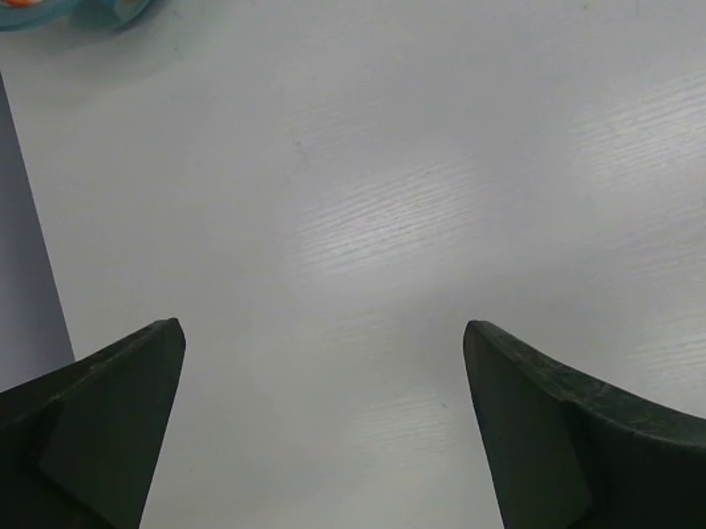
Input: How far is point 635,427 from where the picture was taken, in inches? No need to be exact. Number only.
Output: 3
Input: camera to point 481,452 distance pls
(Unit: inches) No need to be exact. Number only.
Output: 13
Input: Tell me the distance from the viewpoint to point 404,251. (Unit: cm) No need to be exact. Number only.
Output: 33
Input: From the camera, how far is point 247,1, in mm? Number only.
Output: 344
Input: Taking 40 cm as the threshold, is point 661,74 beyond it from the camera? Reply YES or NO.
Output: NO
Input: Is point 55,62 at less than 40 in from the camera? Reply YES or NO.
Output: YES
